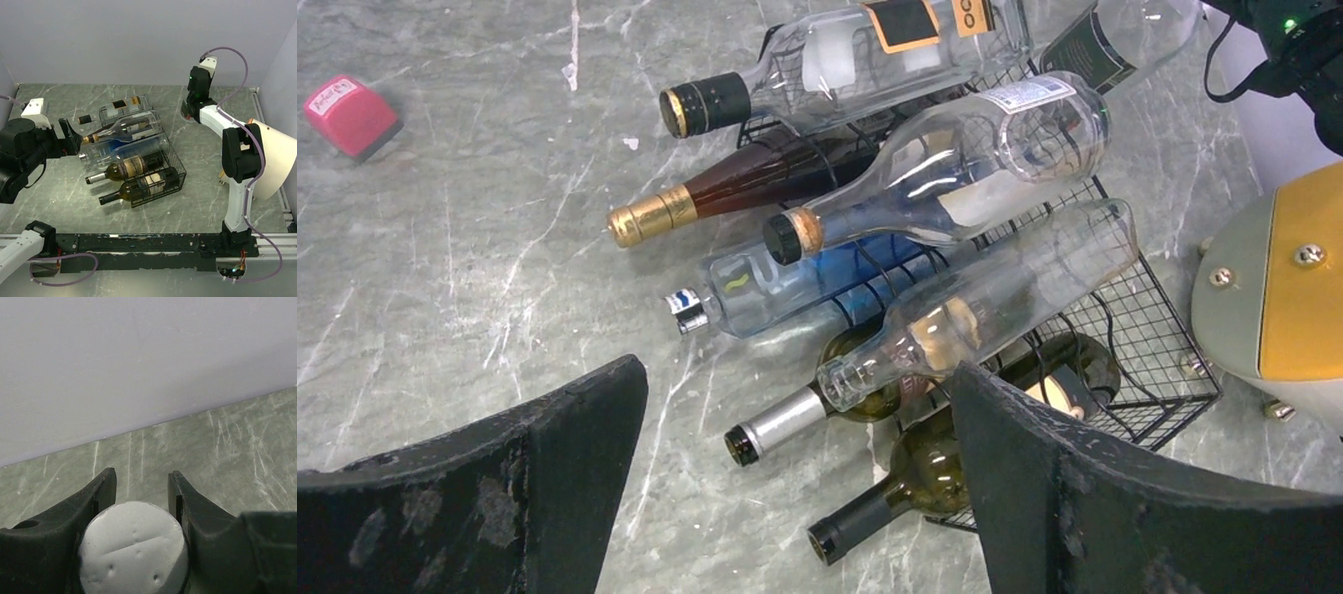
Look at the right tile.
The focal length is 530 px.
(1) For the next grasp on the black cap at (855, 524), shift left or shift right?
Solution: Right.
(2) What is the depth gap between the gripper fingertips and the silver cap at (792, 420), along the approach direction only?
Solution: Approx. 4 inches.
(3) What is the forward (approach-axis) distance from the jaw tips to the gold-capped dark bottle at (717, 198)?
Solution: Approx. 9 inches.
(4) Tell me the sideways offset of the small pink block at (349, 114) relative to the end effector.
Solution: Left: 12 inches.
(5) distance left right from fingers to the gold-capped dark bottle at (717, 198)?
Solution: Left: 3 inches.
